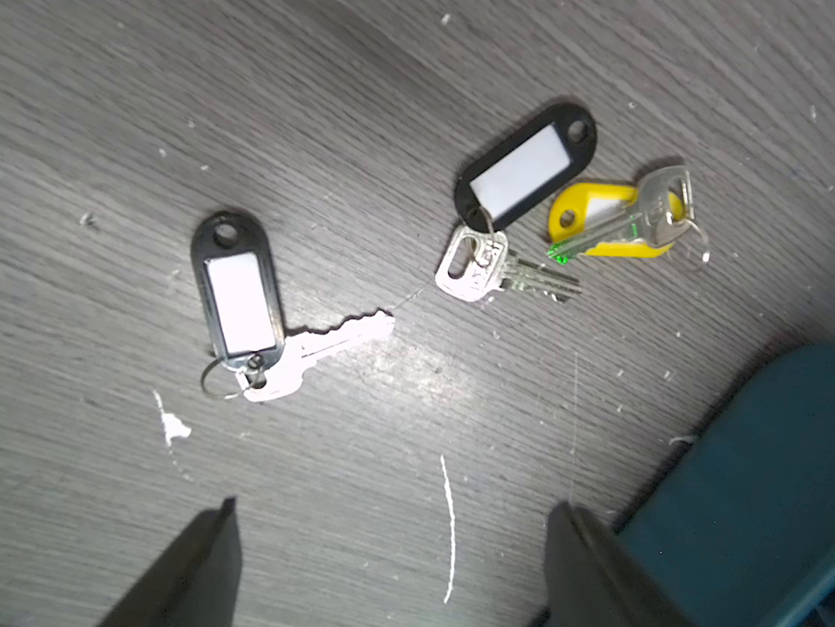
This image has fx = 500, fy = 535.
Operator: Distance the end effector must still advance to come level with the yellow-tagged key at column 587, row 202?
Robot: Approx. 9.0 cm.
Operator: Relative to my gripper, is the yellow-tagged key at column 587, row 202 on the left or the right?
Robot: I'd say right.
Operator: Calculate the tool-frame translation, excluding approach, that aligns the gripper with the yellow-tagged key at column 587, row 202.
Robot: Move 6.7 cm right and 3.0 cm up.
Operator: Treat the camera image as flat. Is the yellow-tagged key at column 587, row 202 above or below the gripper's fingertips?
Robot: In the camera image, the yellow-tagged key at column 587, row 202 is above the gripper's fingertips.
